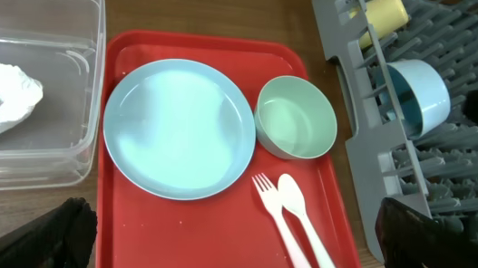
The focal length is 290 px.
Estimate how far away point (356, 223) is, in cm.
40.3
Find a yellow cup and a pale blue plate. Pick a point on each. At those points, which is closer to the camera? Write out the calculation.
Yellow cup: at (387, 17), depth ≈ 46.4 cm
Pale blue plate: at (180, 131), depth ≈ 37.3 cm
Comparison: 37.3 < 46.4
Closer to the camera: pale blue plate
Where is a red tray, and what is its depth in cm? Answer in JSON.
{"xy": [212, 234], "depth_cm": 33.3}
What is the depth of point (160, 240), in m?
0.31
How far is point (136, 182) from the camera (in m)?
0.32
